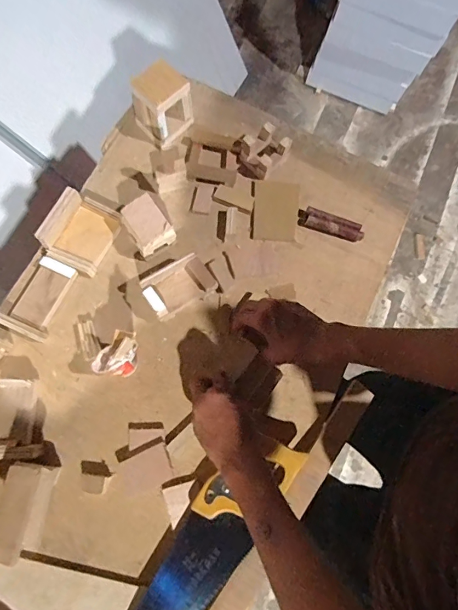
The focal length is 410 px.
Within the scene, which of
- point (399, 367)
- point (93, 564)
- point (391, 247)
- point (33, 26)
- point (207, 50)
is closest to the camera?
point (399, 367)

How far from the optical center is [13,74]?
112.0 cm

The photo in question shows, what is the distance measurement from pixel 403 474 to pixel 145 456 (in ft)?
1.130

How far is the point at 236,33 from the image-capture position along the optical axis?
180.5cm

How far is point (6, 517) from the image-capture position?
476 millimetres

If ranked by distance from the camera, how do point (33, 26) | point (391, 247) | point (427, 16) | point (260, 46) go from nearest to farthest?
point (391, 247), point (33, 26), point (427, 16), point (260, 46)

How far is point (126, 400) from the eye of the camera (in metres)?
0.608

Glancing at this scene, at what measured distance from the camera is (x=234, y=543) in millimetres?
540

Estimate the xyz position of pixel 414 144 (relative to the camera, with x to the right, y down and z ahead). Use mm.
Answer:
(752, -649, 1659)

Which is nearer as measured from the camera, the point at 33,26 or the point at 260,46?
the point at 33,26

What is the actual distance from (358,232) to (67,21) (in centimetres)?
114.1

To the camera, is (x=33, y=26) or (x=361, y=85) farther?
(x=361, y=85)

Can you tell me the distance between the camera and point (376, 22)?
4.459ft

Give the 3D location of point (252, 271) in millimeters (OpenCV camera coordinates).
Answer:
(38, -54, 671)

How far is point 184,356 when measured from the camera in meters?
0.633

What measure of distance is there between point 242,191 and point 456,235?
1199mm

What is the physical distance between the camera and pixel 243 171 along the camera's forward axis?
72.7 centimetres

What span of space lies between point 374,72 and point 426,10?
0.874 feet

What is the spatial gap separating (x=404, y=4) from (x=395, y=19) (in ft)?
0.152

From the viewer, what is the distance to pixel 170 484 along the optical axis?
57.4 cm

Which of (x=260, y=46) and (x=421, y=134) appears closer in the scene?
(x=421, y=134)

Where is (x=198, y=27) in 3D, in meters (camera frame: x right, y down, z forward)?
(-0.114, -1.023, 1.507)

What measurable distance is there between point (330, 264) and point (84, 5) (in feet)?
3.893
